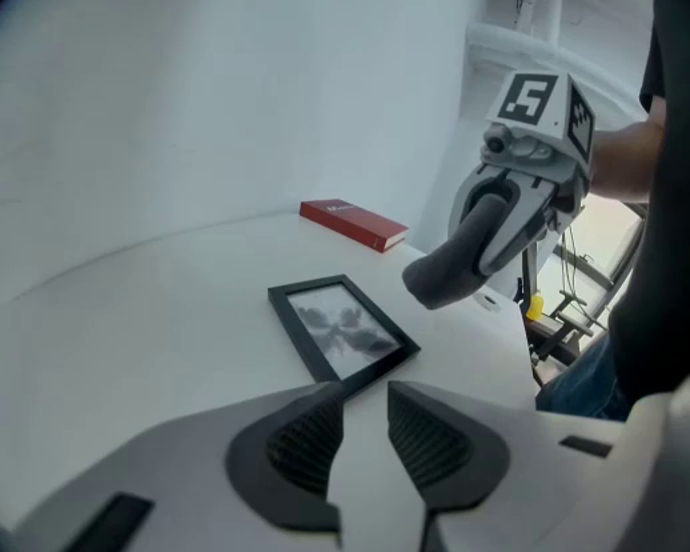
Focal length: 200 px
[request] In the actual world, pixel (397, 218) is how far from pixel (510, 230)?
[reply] The actual distance between pixel (397, 218) and pixel (510, 230) is close to 1064 mm.
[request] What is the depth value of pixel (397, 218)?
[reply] The distance from the camera to pixel (397, 218) is 1141 mm.
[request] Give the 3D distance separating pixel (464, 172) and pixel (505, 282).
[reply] Pixel (464, 172) and pixel (505, 282) are 996 mm apart.
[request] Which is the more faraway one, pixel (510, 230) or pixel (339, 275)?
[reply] Of pixel (510, 230) and pixel (339, 275), the one farther from the camera is pixel (339, 275).
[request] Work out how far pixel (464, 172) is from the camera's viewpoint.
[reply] From where the picture was taken, pixel (464, 172) is about 1327 mm away.
